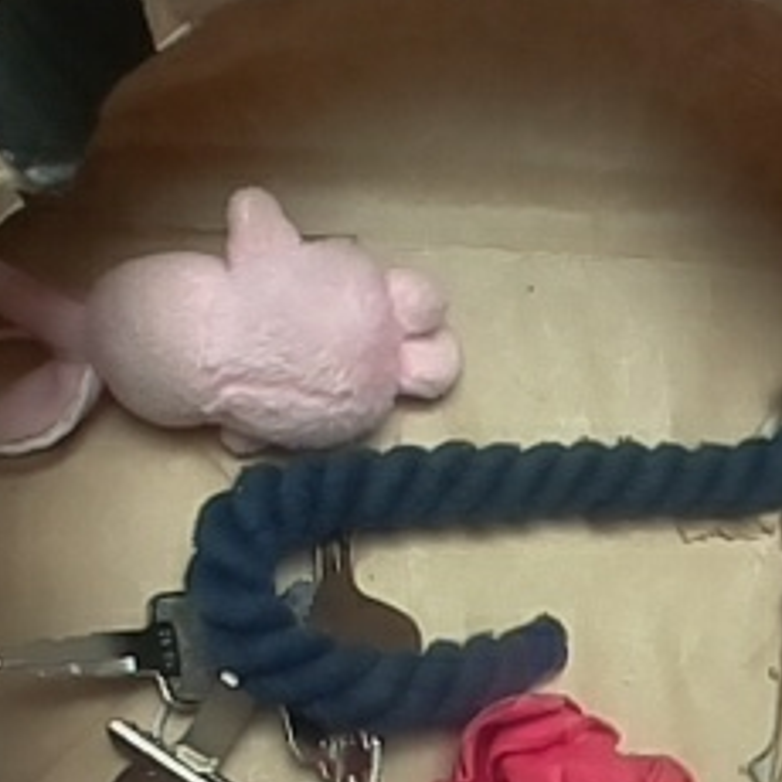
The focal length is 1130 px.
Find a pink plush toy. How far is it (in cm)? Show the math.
Location: (283, 341)
Opposite edges: (42, 342), (445, 302)
Apparent size = sqrt((445 - 42)**2 + (342 - 302)**2) = 405 px
Actual size ~ 8.5 cm
Distance = focal length * actual size / apparent size = 1130 * 8.5 / 405 = 23.7 cm
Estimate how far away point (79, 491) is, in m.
0.25
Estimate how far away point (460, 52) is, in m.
0.24
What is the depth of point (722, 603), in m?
0.27
